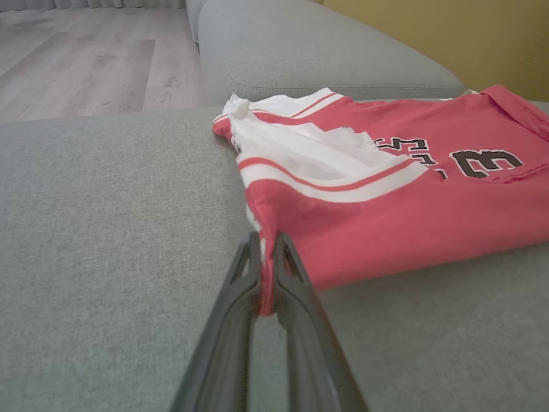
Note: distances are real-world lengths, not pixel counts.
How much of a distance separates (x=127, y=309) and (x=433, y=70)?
0.723 metres

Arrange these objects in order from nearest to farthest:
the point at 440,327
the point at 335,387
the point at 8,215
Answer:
the point at 335,387
the point at 440,327
the point at 8,215

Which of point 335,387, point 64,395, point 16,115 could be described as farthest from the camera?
point 16,115

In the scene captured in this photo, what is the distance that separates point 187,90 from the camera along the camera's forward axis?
1.304 meters

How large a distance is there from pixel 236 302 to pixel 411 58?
2.452ft

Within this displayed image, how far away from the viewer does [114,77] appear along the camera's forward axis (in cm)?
135.2

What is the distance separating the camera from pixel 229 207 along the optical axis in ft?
0.629

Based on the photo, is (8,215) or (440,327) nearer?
(440,327)

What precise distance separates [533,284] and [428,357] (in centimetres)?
9.4

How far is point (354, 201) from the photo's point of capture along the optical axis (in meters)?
0.155

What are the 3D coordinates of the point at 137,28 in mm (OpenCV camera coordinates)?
(-1047, -1361, 2113)

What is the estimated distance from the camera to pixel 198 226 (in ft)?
0.582

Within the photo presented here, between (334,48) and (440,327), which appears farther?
(334,48)

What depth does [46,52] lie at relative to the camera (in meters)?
1.568

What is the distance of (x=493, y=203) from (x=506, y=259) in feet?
0.123

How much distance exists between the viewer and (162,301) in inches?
5.51

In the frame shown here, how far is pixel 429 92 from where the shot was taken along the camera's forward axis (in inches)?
22.76

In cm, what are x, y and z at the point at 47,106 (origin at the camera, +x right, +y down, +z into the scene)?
(-91.6, -40.2, 108.2)

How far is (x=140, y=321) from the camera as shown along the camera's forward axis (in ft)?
0.432

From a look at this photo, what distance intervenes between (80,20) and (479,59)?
9.315 feet

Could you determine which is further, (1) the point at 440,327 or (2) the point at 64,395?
(1) the point at 440,327

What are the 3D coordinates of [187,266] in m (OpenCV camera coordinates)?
(-0.049, 0.034, 0.155)

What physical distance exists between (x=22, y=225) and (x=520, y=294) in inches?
12.27
